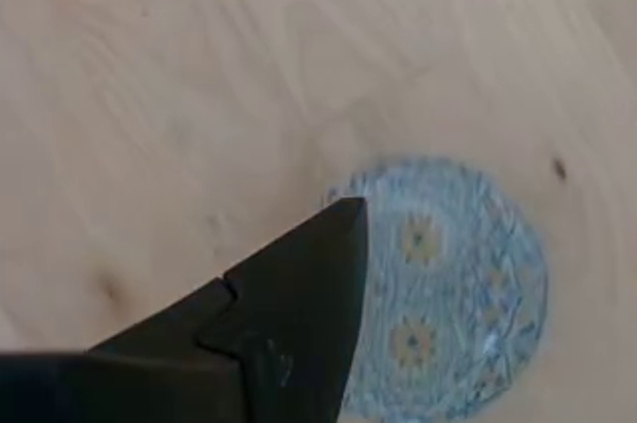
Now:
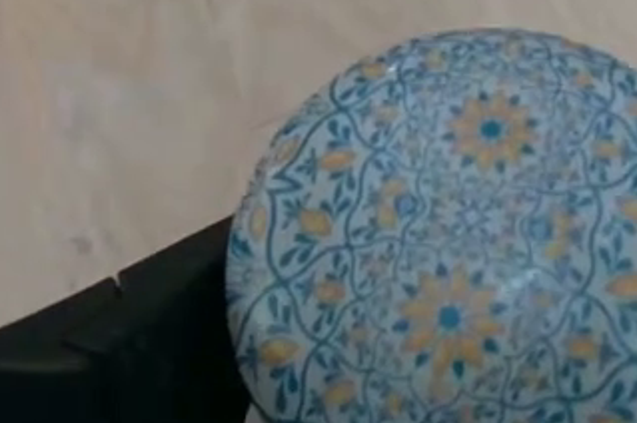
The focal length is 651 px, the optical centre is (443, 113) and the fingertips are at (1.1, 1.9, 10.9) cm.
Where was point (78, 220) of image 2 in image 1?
[204, 204]
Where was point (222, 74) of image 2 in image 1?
[280, 89]
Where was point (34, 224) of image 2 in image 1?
[171, 211]
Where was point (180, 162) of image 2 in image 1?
[267, 160]
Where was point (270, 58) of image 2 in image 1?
[315, 74]
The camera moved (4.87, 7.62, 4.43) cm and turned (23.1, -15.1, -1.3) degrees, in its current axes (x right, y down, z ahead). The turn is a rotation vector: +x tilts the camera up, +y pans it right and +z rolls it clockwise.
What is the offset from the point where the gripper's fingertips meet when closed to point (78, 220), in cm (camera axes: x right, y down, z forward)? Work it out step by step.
Same point in image 1: (204, 204)
Lens distortion: small
Corrected for the turn = (204, 204) rotated by (-23.1, 15.1, 1.3) degrees = (362, 485)
Parallax in x = 362 − 78 = 284 px
Pixels from centre = 362 − 443 = -81 px
Depth = (focal length × move right − pixels from centre × move ahead) / parallax = (651 × 4.87 − (-81) × 4.43) / 284 = (3170.37 − (-358.83)) / 284 = 3529.2 / 284 = 12.4 cm
Right of the camera = (x − centre x) × depth / focal length = (78 − 443) × 12.4 / 651 = -7.0 cm
Down from the camera = (y − centre y) × depth / focal length = (220 − 113) × 12.4 / 651 = 2.0 cm
Offset = (right, down, depth) − fingertips = (-7.0, 2.0, 12.4) − (1.1, 1.9, 10.9) = (-8.1, 0.1, 1.5) cm
Is that point where the fingertips would close? no
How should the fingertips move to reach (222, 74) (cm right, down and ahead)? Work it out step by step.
Same point in image 1: (280, 89)
Lens distortion: small
Corrected for the turn = (280, 89) rotated by (-23.1, 15.1, 1.3) degrees = (450, 359)
Parallax in y = 359 − 74 = 285 px
Pixels from centre = 359 − 113 = 246 px
Depth = (focal length × move down − pixels from centre × move ahead) / parallax = (651 × 7.62 − 246 × 4.43) / 285 = (4960.62 − 1089.78) / 285 = 3870.84 / 285 = 13.6 cm
Right of the camera = (x − centre x) × depth / focal length = (222 − 443) × 13.6 / 651 = -4.6 cm
Down from the camera = (y − centre y) × depth / focal length = (74 − 113) × 13.6 / 651 = -0.8 cm
Offset = (right, down, depth) − fingertips = (-4.6, -0.8, 13.6) − (1.1, 1.9, 10.9) = (-5.7, -2.7, 2.7) cm
Is that point where the fingertips would close? no
